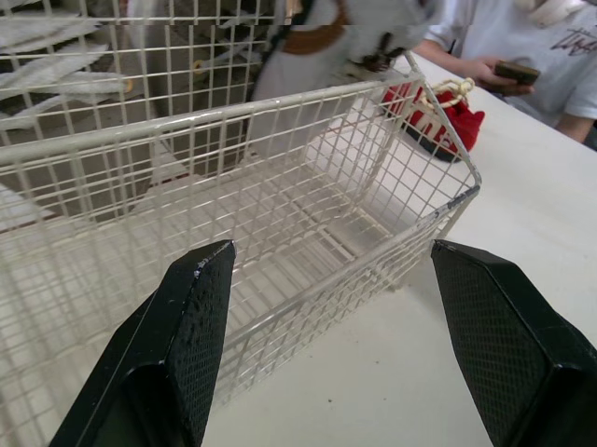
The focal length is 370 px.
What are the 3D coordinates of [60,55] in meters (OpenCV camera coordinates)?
(-0.149, -0.105, 0.228)

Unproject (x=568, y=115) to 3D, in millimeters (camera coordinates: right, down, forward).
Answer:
(651, -260, 886)

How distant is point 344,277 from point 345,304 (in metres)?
0.07

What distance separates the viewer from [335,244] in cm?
32.8

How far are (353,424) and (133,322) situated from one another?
0.636 feet

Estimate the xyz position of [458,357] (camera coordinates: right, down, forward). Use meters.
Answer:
(0.037, 0.032, 0.087)

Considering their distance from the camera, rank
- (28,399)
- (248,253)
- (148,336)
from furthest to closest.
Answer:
1. (248,253)
2. (28,399)
3. (148,336)

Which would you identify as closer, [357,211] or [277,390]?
[277,390]

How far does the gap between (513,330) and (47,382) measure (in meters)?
0.24

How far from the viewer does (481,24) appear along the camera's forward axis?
2.888 feet

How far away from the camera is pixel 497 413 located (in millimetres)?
69

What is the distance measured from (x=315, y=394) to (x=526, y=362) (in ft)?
0.61

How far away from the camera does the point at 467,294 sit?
81 mm

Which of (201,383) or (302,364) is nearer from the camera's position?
(201,383)

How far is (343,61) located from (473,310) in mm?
197

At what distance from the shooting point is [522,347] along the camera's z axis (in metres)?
0.06

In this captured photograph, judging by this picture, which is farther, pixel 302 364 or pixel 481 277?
pixel 302 364

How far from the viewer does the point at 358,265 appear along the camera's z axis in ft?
0.61

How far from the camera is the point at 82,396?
0.184 ft

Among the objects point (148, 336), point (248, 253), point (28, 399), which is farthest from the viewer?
point (248, 253)

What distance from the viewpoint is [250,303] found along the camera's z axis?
26.6 cm

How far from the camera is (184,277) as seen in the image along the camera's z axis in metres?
0.07

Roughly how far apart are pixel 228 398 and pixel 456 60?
36.34 inches
